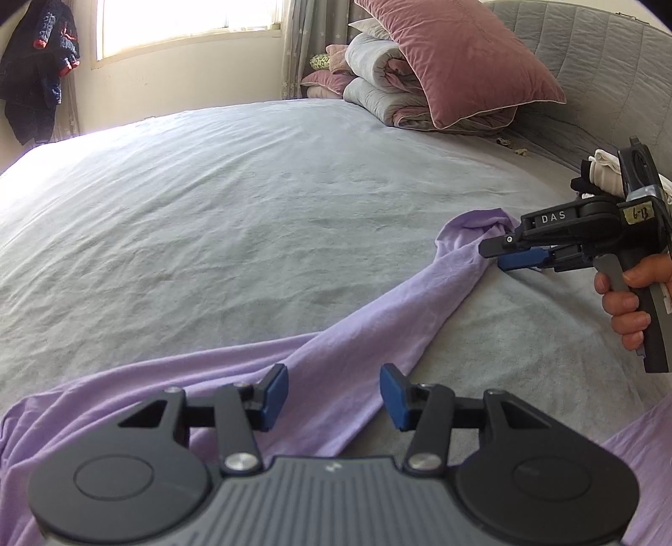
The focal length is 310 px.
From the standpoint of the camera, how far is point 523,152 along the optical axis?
73.3cm

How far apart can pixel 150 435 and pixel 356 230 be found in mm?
290

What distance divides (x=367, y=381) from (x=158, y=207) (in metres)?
0.341

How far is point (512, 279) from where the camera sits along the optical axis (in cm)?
28.0

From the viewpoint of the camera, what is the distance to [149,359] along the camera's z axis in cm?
18.4

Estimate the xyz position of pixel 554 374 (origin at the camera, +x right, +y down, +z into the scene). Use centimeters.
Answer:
(16.9, 6.0, 19.2)

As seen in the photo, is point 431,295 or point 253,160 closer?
point 431,295

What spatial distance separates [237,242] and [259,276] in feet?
0.201

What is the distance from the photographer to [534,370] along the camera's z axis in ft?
0.641

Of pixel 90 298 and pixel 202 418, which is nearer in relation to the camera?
pixel 202 418

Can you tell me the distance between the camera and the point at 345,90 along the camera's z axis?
1.148 metres

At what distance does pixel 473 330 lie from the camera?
0.742ft

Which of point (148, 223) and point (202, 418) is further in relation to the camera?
point (148, 223)

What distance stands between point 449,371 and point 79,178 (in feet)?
2.438

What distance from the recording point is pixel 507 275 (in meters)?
0.284

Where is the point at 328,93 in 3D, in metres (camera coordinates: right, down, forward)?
(-0.027, -1.174, 1.551)

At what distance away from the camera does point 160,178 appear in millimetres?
434

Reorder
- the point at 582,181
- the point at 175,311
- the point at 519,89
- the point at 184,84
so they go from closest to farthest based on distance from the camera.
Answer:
the point at 175,311
the point at 582,181
the point at 519,89
the point at 184,84

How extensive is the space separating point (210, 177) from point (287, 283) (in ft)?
0.945

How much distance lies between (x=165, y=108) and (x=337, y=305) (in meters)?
2.357

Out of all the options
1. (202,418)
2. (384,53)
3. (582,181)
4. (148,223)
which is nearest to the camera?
(202,418)

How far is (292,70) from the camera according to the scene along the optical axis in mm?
1749

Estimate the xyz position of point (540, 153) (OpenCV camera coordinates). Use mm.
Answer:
(650, -447, 754)
